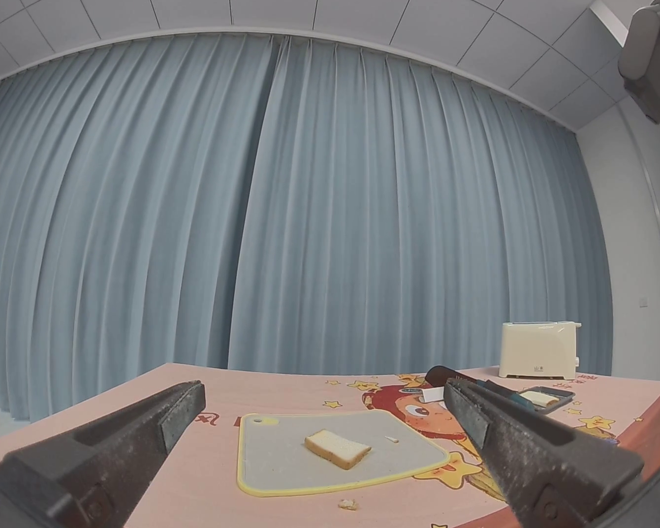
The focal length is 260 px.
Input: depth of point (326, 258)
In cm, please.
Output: 123.7
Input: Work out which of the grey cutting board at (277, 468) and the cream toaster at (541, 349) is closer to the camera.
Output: grey cutting board
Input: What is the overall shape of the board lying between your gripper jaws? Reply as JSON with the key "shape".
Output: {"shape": "rounded rectangle"}
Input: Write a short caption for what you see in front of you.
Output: Bread on a board between gripper jaws
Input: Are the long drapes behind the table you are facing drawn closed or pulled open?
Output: Drawn closed
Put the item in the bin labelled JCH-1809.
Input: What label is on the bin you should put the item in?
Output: JCH-1809
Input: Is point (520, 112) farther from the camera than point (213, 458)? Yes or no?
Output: Yes
